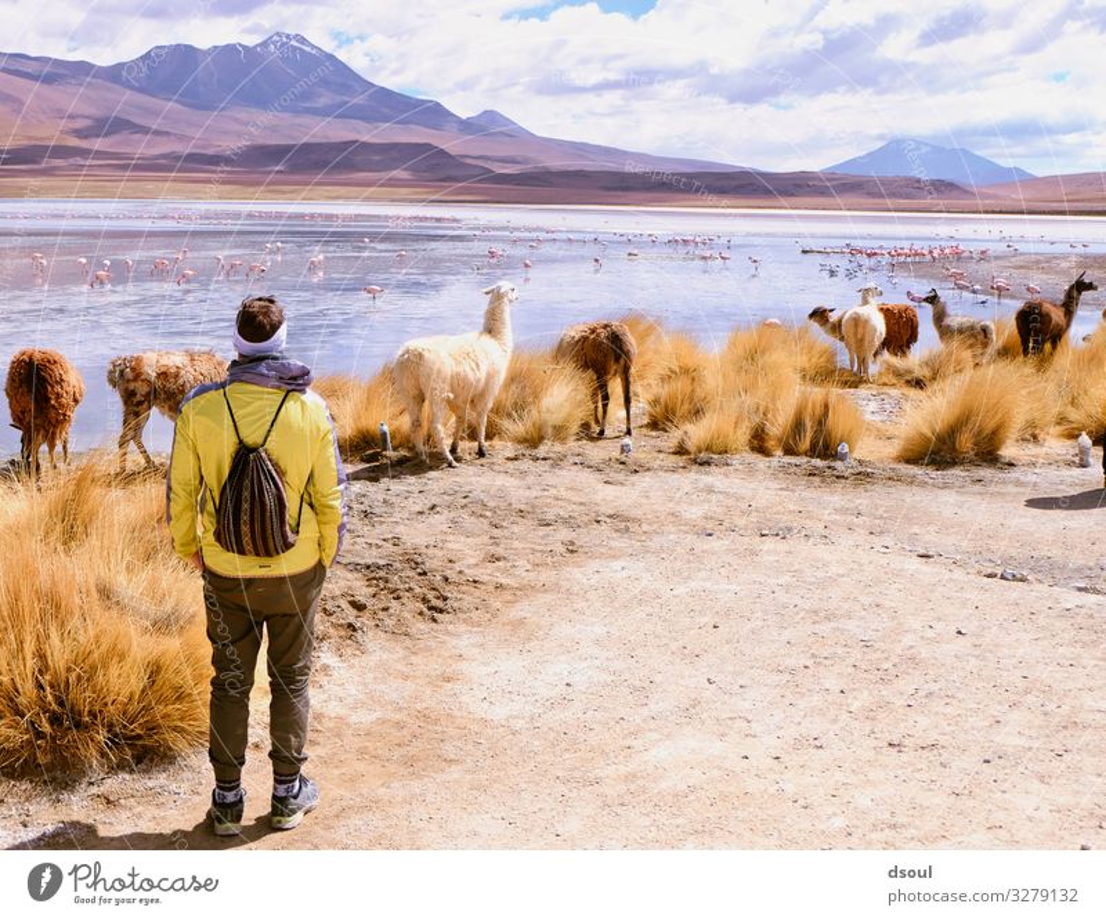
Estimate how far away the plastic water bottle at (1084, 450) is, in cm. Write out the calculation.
Edge pixels: (1084, 432), (1083, 468)
Physical size: about 32.5 cm
Size in the image = sqrt((1084 - 1083)^2 + (468 - 432)^2) = 36 px
Focal length: about 1130 px
Depth = focal length * physical size / size in the image = 1130 * 32.5 / 36 = 1020.1 cm
